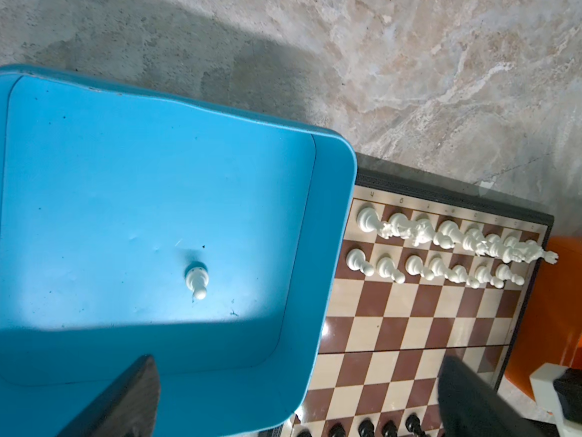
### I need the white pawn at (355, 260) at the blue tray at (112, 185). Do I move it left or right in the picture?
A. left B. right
A.

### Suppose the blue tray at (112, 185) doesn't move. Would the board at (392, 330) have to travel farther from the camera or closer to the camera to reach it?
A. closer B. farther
A.

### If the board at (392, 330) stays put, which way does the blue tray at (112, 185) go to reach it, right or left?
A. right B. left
A.

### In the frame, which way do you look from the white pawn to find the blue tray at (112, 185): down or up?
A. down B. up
B.

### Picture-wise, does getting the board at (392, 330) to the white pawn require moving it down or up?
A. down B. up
B.

